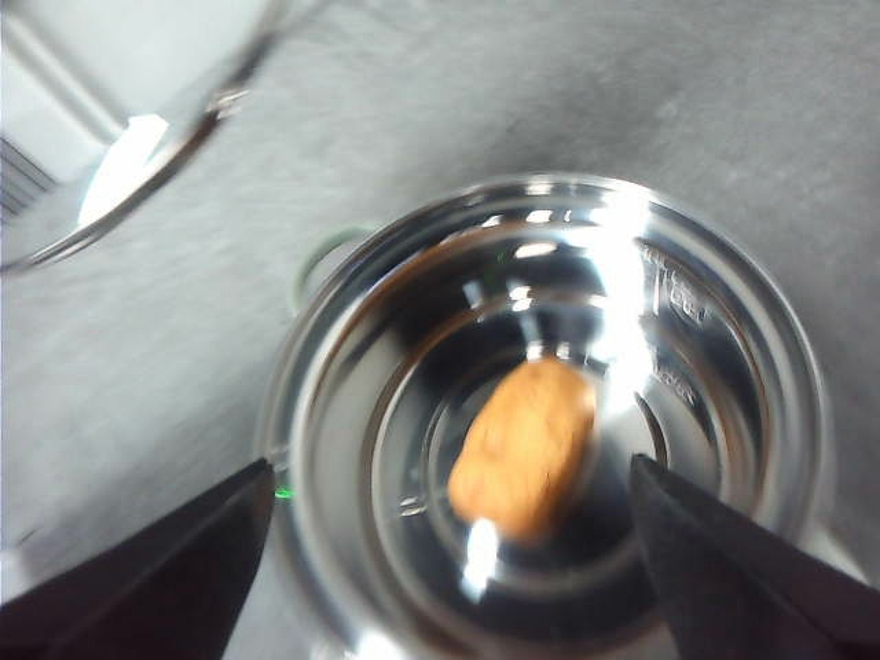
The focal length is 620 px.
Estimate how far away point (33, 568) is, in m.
0.45
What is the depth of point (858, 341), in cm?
37.1
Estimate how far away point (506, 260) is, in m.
0.35
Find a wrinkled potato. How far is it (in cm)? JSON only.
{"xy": [514, 470], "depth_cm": 28.8}
